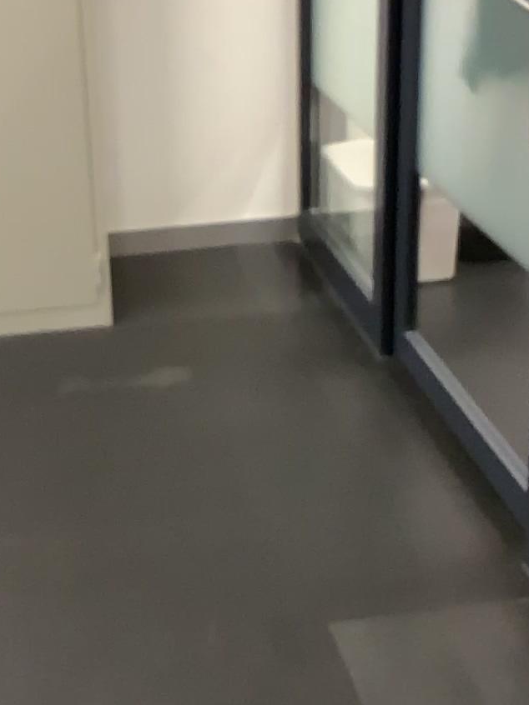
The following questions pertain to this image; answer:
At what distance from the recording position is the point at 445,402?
304 centimetres

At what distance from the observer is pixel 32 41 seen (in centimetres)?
320

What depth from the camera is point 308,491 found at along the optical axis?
277 cm

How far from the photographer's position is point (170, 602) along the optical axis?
2.43 m

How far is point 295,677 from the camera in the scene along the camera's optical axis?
88.0 inches

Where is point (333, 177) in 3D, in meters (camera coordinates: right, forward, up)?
(0.21, 3.99, 0.52)

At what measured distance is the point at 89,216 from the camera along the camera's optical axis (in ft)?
11.3

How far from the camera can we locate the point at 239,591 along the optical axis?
97.0 inches

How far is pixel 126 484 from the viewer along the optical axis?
2792 millimetres

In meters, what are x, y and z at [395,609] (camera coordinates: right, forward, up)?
(0.23, 2.41, -0.45)

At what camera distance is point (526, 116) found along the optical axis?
243 centimetres

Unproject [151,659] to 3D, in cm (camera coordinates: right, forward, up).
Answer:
(-19, 228, -51)
